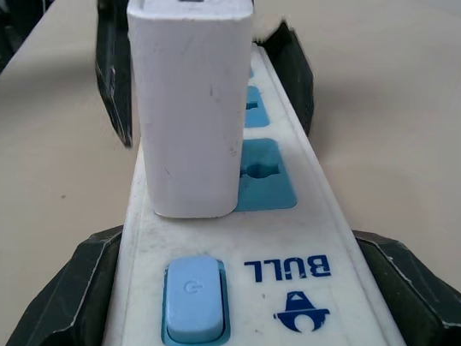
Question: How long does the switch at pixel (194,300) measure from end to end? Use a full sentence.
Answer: Along its longest axis, the switch at pixel (194,300) measures 18 millimetres.

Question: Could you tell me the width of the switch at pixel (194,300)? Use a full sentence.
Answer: Side to side, the width of the switch at pixel (194,300) is about 11 millimetres.

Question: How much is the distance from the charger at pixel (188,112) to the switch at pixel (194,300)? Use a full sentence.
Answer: The distance of the charger at pixel (188,112) from the switch at pixel (194,300) is about 38 millimetres.

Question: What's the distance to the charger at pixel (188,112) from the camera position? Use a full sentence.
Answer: From the lens, the charger at pixel (188,112) is about 68 millimetres away.

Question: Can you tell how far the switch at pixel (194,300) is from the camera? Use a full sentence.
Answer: Measured from the camera, the switch at pixel (194,300) is 67 millimetres away.

